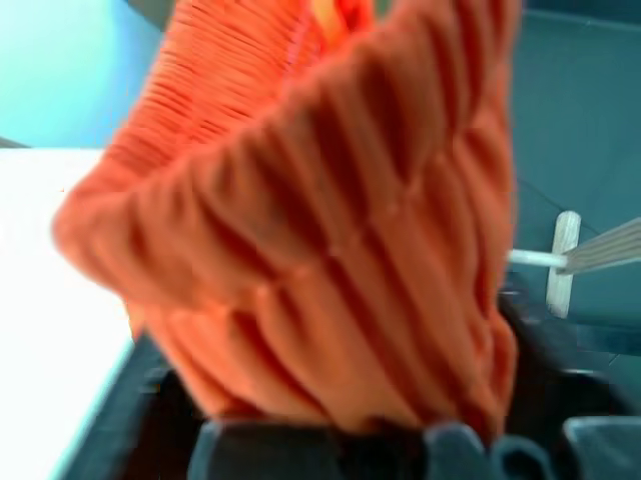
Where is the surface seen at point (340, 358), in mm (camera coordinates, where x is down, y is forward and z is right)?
(19, 63, 4)

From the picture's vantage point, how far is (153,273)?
0.206ft

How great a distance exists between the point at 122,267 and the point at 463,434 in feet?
0.19

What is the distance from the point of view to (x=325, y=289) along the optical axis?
63mm

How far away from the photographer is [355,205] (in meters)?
0.06

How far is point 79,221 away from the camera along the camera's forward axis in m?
0.06

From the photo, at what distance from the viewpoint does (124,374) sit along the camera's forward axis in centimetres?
6.7

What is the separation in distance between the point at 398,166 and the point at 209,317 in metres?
0.04

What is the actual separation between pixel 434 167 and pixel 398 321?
1.00 inches

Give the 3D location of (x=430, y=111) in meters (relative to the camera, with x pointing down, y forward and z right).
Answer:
(-0.019, 0.059, 0.017)

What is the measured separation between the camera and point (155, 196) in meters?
0.06

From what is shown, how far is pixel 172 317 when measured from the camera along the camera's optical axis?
6.5 centimetres

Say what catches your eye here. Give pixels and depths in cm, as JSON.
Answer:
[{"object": "gathered waistband", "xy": [331, 249], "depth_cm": 6.2}]

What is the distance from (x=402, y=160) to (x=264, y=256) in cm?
2.6

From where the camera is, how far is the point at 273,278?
0.06 meters
